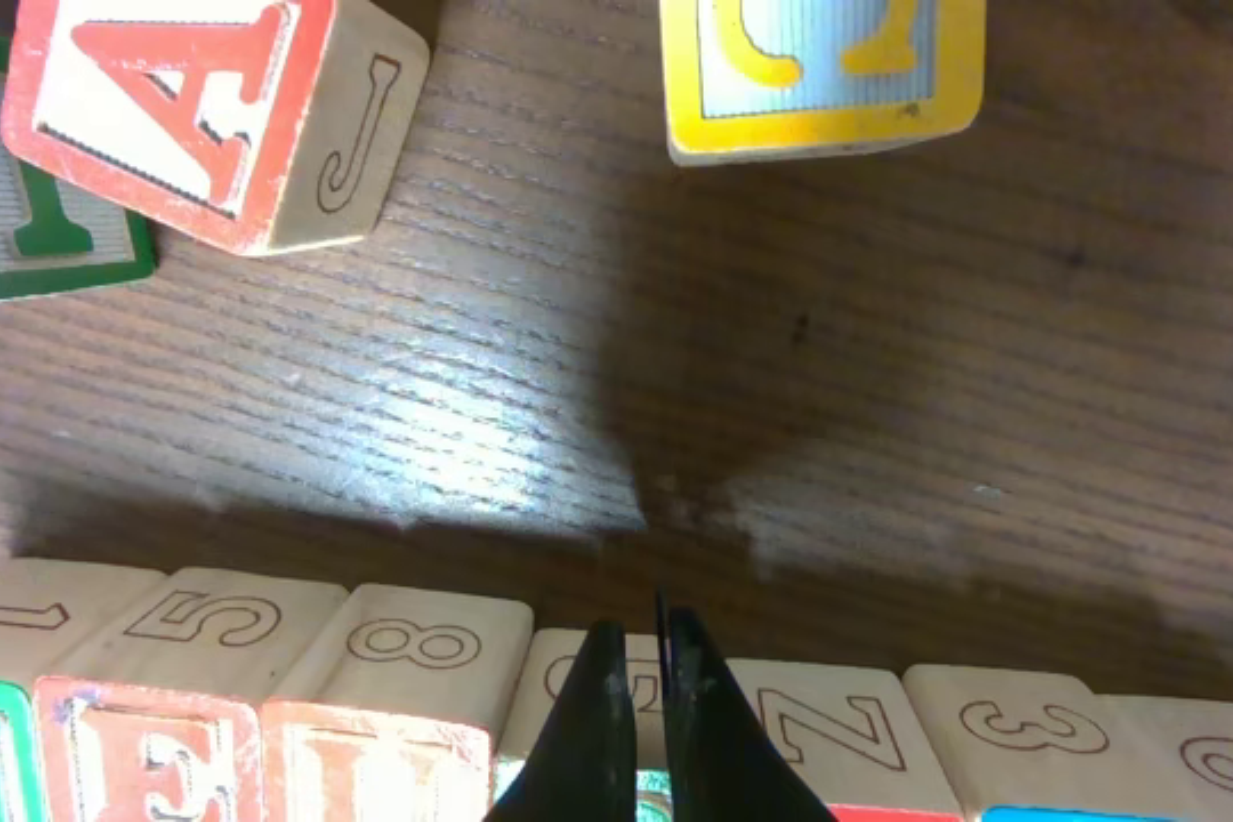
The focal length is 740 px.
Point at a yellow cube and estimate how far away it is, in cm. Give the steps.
Pixel: (804, 78)
Edge pixels: (665, 82), (982, 82)
Size in pixels = 982 - 665 = 317 px
Real size ≈ 3.0 cm
Depth = focal length × real size / size in pixels = 740 × 3.0 / 317 = 7.0 cm
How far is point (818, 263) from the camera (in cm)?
10.4
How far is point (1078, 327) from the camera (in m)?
0.104
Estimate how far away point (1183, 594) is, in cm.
11.4
